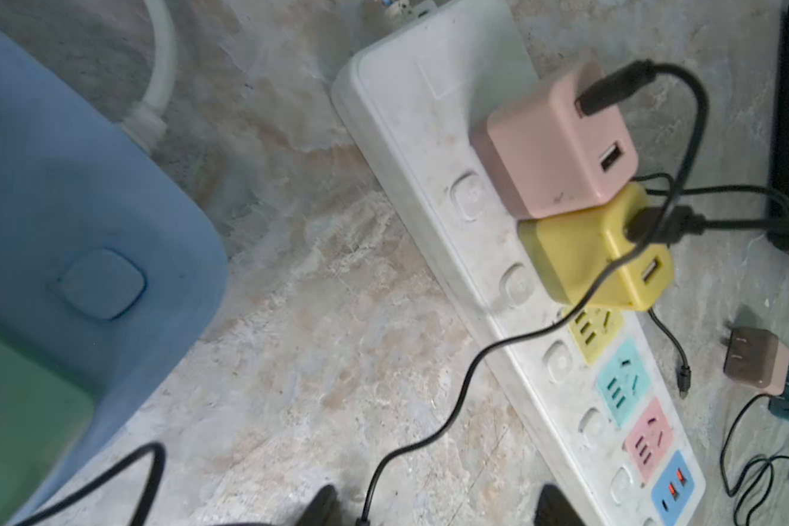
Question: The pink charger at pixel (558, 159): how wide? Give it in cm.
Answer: Somewhere near 4.9cm.

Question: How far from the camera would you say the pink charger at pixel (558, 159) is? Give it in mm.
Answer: Roughly 130mm.

